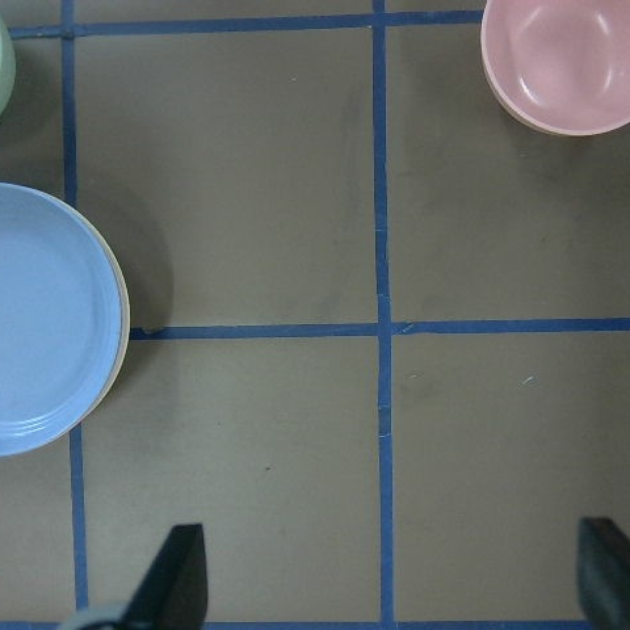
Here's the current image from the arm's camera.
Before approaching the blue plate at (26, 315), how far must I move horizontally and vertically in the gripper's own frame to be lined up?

It's 0.261 m left and 0.028 m up.

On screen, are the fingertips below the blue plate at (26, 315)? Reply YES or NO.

YES.

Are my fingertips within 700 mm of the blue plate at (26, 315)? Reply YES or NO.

YES

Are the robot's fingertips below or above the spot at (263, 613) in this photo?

The robot's fingertips appear above the spot at (263, 613) in the photo.

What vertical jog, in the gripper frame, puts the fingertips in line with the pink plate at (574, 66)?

Go 0.220 m up.

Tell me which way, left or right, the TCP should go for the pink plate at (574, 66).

Right, that's it.

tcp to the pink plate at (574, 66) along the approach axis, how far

Roughly 0.325 m.

